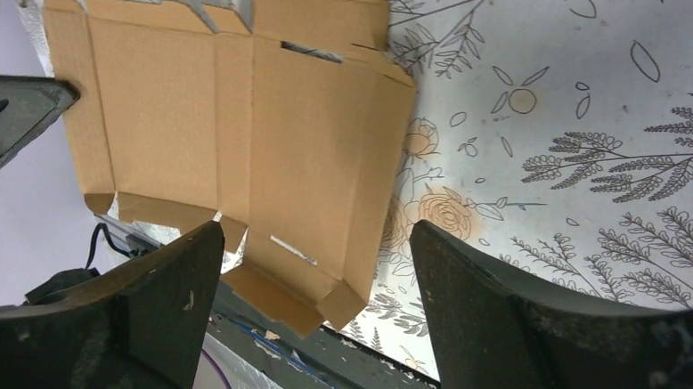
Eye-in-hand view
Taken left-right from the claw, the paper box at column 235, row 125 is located 5.3 cm to the left.
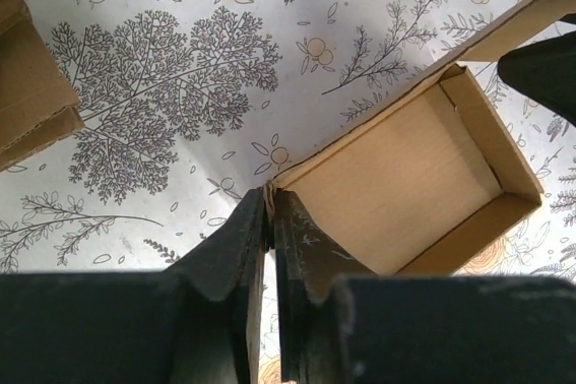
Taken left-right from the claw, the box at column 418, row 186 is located 8.1 cm to the right.
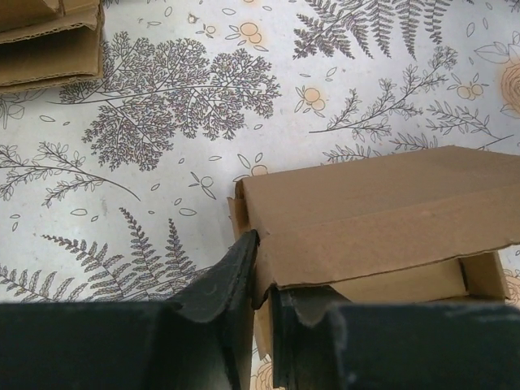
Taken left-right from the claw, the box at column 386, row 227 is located 3.7 cm to the right.
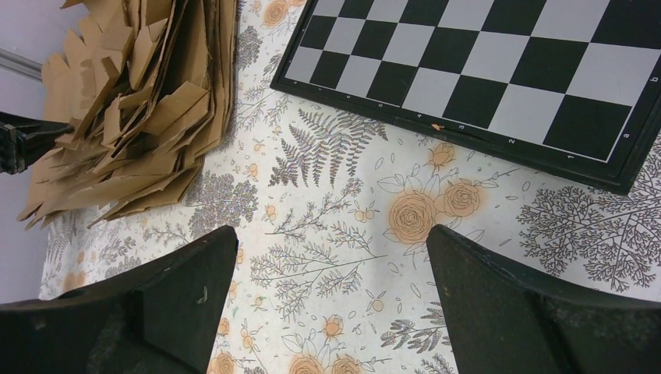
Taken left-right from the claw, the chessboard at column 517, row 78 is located 12.8 cm to the right.
